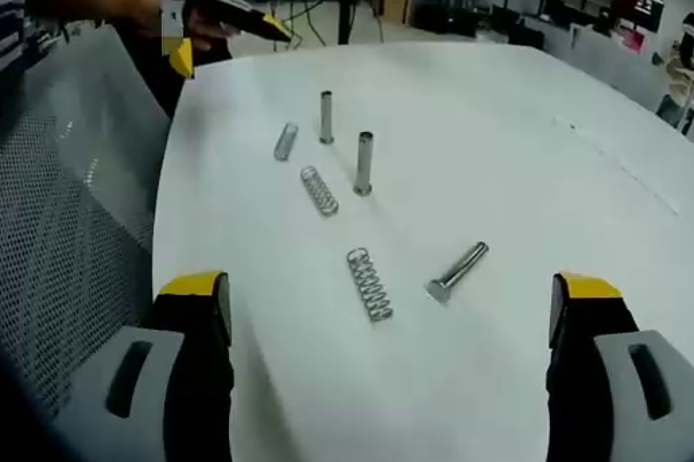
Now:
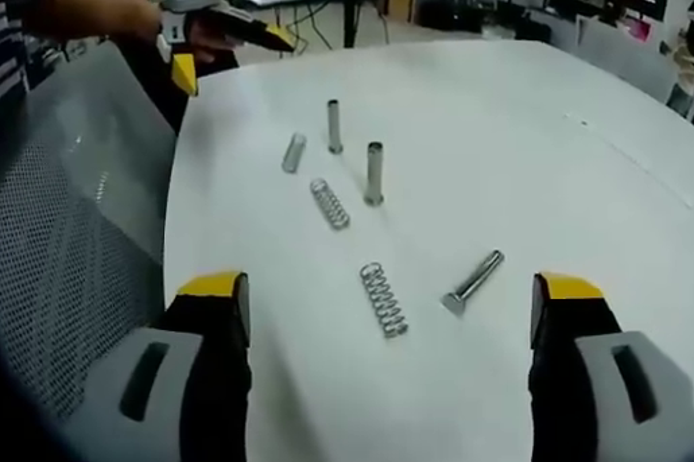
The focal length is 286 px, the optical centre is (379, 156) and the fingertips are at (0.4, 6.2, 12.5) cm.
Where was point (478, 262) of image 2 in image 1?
[463, 252]
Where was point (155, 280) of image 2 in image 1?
[143, 269]
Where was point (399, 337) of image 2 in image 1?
[384, 321]
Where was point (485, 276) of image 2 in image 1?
[470, 266]
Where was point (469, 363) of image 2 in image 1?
[454, 350]
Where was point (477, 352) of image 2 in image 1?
[462, 339]
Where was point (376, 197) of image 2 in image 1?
[365, 186]
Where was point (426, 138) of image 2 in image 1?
[416, 133]
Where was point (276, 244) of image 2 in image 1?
[265, 230]
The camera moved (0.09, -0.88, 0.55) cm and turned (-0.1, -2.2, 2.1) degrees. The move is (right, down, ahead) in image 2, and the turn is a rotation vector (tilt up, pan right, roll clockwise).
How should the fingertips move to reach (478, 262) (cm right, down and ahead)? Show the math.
Match in image 1: (463, 252)
Lens distortion: too large to triangulate
Estimated depth ≈ 19.6 cm
Right of the camera ≈ 7.4 cm
Down from the camera ≈ 8.0 cm
Offset = (right, down, depth) - fingertips = (7.4, 8.0, 19.6) - (0.4, 6.2, 12.5) = (7.0, 1.8, 7.1) cm
Would the fingertips close on that exact spot? no
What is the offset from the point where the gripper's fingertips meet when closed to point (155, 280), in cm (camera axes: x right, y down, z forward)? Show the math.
Match in image 1: (143, 269)
Lens distortion: too large to triangulate
Estimated depth ≈ 18.0 cm
Right of the camera ≈ -20.2 cm
Down from the camera ≈ 11.3 cm
Offset = (right, down, depth) - fingertips = (-20.2, 11.3, 18.0) - (0.4, 6.2, 12.5) = (-20.6, 5.1, 5.5) cm
Would the fingertips close on that exact spot? no
